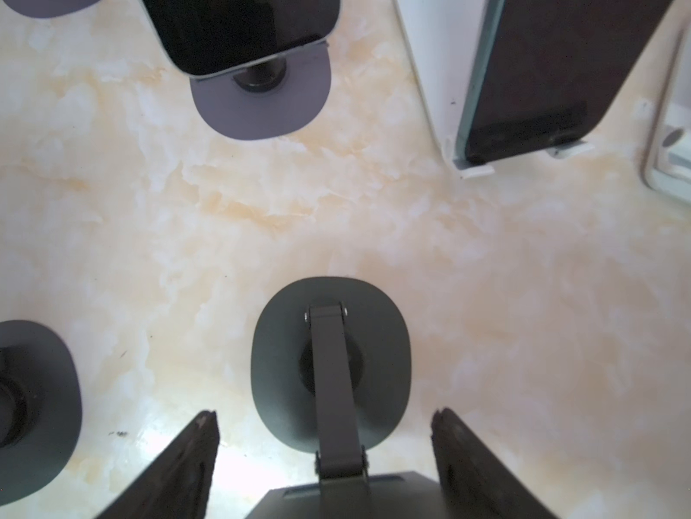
Input: Which way should you move, and how far in each direction, so you point directly at the white stand at pixel [442, 26]? Answer in a sentence.
Output: In the plane at right angles to the fingers, the tool must move to align with the white stand at pixel [442, 26] by 7 cm to the right and 13 cm up.
Input: What's the depth to the white stand at pixel [442, 26]? Answer in a sentence.
Output: The white stand at pixel [442, 26] sits 17 cm from the camera.
